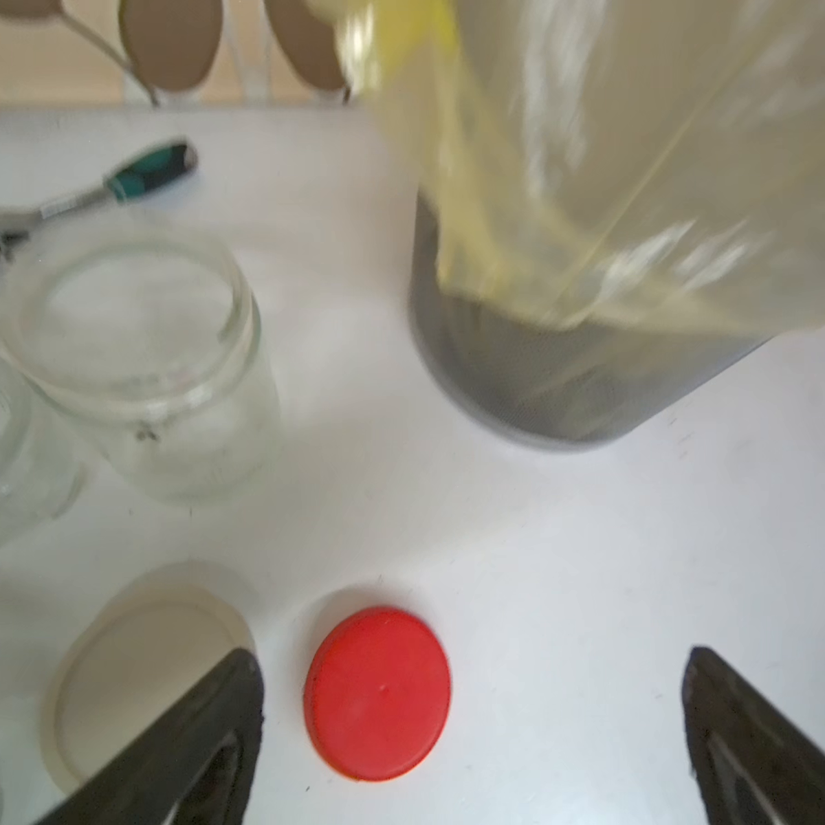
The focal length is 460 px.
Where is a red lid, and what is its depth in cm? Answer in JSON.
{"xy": [376, 691], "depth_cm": 21.7}
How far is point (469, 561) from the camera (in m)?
0.27
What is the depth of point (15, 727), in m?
0.20
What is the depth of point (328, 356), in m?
0.31
